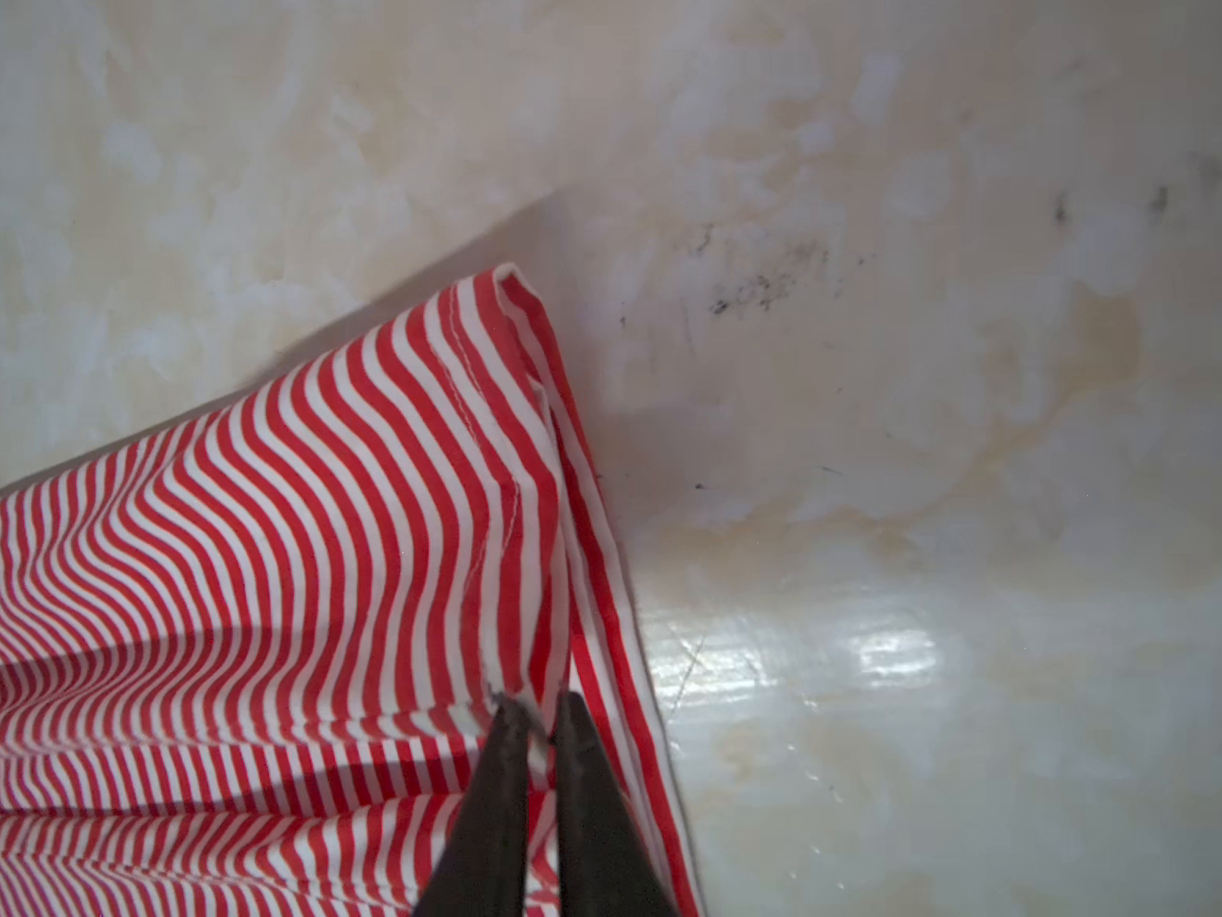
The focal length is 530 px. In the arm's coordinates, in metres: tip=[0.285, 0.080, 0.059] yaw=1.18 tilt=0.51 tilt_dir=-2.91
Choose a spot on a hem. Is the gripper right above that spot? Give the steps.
Hem: pixel (465, 384)
Spot straight below the gripper: (534, 725)
Error right in the image ≈ -0.028 m
Error up in the image ≈ 0.058 m
Image right, in the arm's axes = (cos(yaw), sin(yaw)) = (cos(1.18), sin(1.18)) = (0.381, 0.925)
Image up, in the arm's axes = (-sin(yaw), cos(yaw)) = (-0.925, 0.381)
Move = error right * image right + error up * image up = -0.028 * (0.381, 0.925) + 0.058 * (-0.925, 0.381) = (-0.064, -0.004) m
New position = tip + move = (0.285, 0.080) + (-0.064, -0.004) = (0.221, 0.076) m
Length of the move = sqrt((-0.064)^2 + (-0.004)^2) = 0.064 m
Lined up (within 0.02 m)? 0.064 >= 0.02, so no
